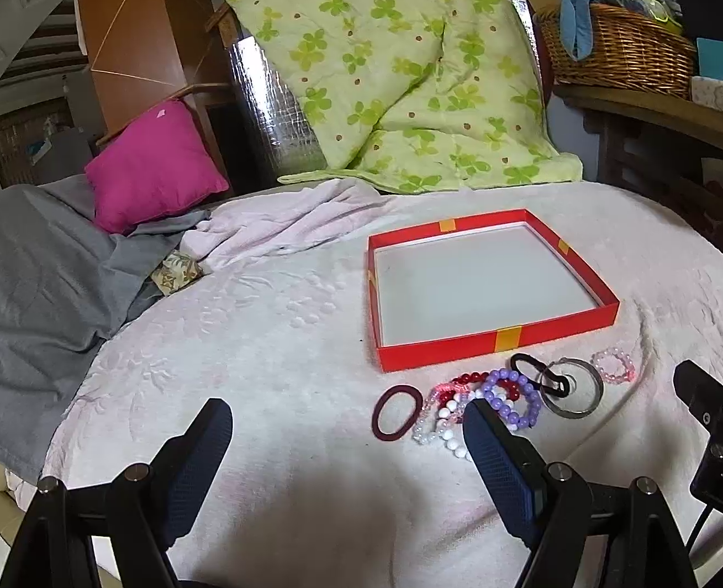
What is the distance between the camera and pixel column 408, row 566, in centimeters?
16.7
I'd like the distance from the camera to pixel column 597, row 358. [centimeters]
26.5
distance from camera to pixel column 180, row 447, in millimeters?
76
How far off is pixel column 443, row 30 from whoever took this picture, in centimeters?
77.7
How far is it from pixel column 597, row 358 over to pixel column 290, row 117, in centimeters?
110.3
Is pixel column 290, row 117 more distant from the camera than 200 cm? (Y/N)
N
